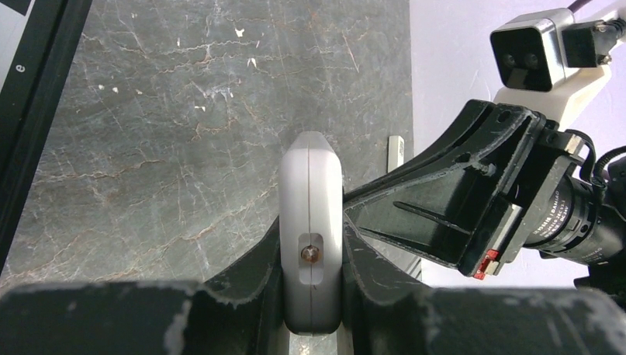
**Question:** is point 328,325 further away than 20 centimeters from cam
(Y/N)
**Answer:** N.

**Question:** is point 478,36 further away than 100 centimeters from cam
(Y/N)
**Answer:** N.

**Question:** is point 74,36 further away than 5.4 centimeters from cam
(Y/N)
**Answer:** Y.

